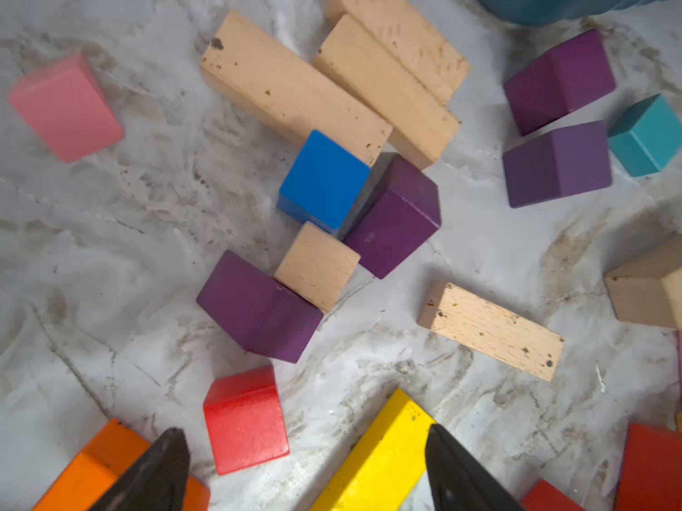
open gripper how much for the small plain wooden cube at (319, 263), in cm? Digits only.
2.9
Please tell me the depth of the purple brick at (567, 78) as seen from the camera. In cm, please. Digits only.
14.0
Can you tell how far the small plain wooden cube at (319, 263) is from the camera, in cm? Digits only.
13.3
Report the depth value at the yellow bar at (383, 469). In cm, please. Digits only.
14.3
